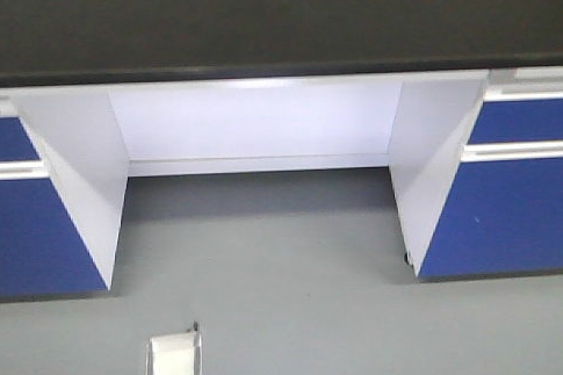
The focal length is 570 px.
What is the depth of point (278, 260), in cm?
143.4
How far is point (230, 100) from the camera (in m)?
1.341
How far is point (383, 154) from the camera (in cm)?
151.4
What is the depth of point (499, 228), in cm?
117.0
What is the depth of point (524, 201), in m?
1.089
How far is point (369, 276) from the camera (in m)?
1.391
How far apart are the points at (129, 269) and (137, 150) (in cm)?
30.1
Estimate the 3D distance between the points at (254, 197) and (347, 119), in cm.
35.0
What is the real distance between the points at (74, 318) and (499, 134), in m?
1.040
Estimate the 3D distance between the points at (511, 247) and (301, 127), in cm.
55.8
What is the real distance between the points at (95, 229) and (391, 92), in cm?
72.0
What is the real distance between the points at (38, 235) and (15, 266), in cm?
14.4
